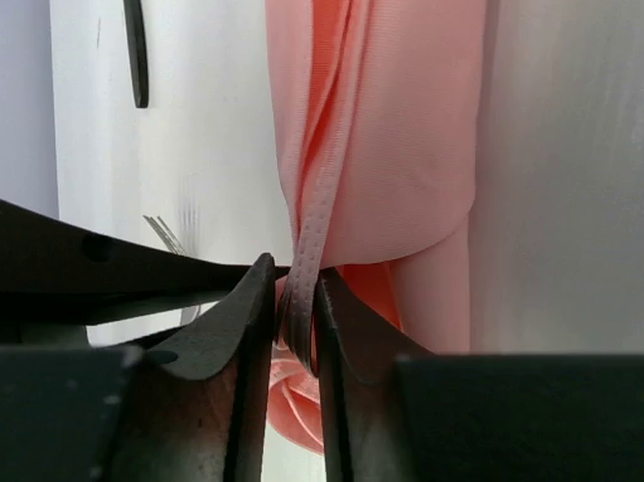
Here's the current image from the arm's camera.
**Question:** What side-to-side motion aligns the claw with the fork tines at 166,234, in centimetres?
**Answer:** Left: 8.1 centimetres

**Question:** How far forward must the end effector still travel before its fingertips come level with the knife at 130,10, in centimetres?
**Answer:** About 21.7 centimetres

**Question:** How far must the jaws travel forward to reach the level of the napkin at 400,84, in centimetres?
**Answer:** About 1.7 centimetres

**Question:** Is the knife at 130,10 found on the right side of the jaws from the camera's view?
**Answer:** No

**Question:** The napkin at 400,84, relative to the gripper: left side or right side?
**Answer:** Right

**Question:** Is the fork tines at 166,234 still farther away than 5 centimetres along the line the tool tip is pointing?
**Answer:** Yes

